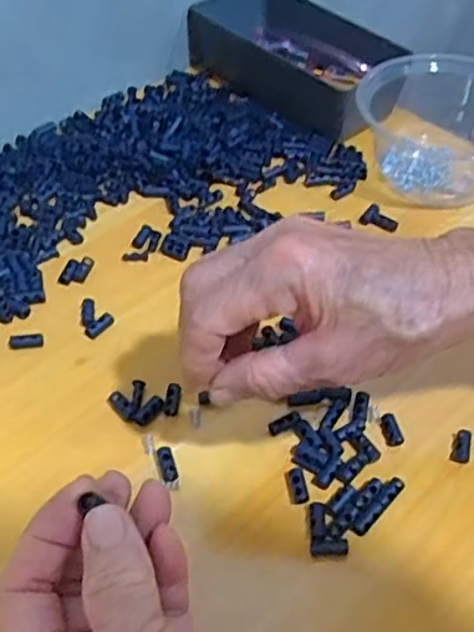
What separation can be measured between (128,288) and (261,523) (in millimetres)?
182

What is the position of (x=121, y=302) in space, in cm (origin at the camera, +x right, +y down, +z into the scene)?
(-7.2, -0.7, 44.4)

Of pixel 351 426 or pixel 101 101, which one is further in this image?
pixel 101 101

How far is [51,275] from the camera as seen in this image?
461 mm

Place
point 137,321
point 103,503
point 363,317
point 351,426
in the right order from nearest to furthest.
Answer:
point 103,503
point 363,317
point 351,426
point 137,321

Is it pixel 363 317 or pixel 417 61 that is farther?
pixel 417 61

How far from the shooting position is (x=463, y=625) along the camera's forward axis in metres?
0.302

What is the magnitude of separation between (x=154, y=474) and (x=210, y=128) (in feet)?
0.998

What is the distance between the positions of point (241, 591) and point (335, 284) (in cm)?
15.0

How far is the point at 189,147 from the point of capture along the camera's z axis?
21.22 inches

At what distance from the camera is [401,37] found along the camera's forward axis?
1.007 m

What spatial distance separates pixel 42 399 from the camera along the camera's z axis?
1.303 ft

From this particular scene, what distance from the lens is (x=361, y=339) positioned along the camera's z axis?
27.9 centimetres

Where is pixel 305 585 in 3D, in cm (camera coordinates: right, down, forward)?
(3.2, 12.8, 31.5)

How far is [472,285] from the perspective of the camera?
0.284m

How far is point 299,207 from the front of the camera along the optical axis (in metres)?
0.515

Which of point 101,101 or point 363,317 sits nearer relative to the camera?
point 363,317

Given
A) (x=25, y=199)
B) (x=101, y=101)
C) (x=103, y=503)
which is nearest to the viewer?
(x=103, y=503)

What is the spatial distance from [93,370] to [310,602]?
18.5 cm

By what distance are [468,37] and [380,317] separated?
0.874 m

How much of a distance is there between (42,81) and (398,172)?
11.06 inches

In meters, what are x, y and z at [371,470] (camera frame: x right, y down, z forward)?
(0.071, 0.082, 0.356)

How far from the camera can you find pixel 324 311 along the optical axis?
277mm
